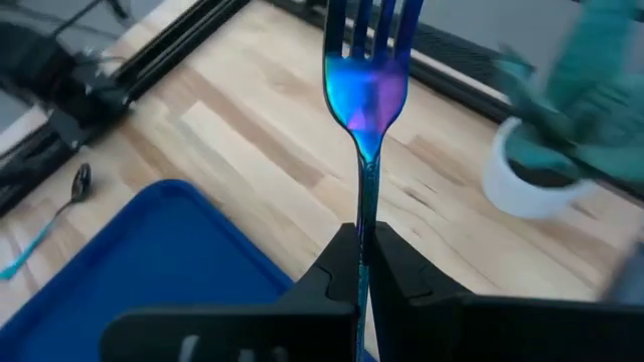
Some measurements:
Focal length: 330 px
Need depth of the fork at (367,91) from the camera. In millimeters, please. 97 millimeters
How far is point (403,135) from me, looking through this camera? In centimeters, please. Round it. 45 centimeters
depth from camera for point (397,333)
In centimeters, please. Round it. 7 centimeters
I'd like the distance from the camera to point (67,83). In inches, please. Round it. 20 inches
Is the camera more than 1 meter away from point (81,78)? No
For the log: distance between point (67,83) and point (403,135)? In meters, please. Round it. 0.51 meters
